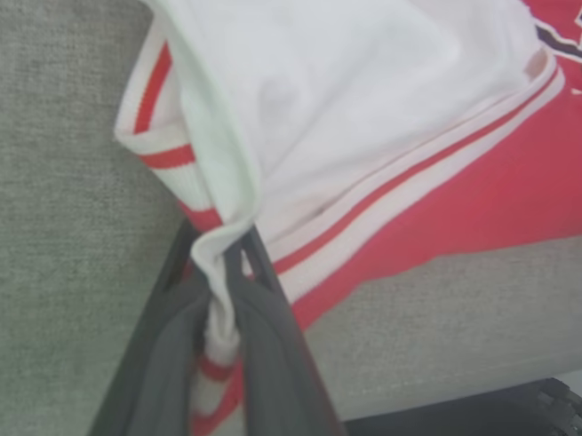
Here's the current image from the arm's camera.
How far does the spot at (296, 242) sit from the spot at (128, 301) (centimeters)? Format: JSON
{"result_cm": 4.8}
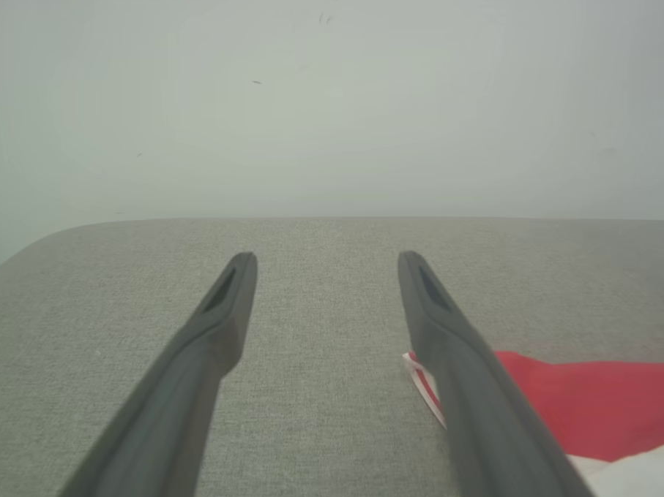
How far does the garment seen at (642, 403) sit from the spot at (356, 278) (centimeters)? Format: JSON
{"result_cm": 23.5}
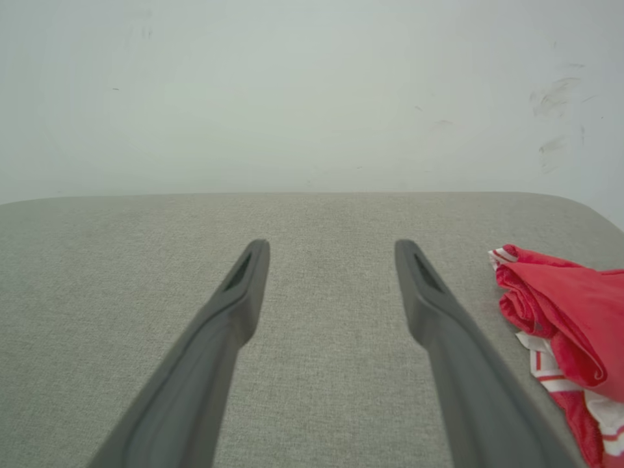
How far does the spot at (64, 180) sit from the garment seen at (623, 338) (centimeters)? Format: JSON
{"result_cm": 103.6}
